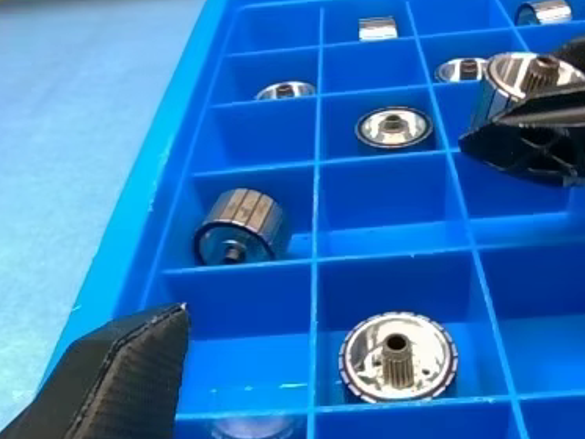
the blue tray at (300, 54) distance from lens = 321 millimeters
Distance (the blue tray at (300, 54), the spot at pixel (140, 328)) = 254 millimeters
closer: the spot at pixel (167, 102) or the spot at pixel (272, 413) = the spot at pixel (272, 413)
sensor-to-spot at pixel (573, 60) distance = 205 millimeters
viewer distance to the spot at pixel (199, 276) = 205 millimeters
